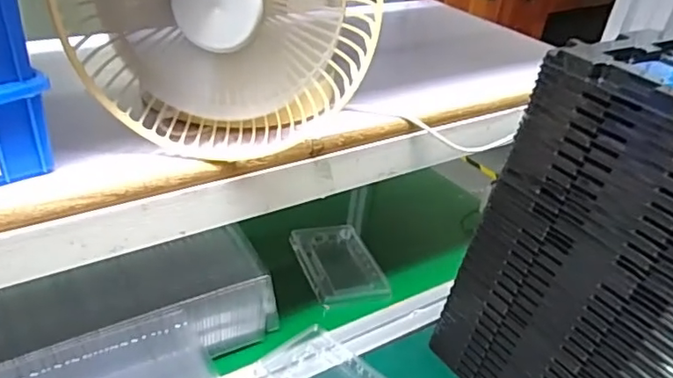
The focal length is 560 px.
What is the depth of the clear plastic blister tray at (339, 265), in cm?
67.4
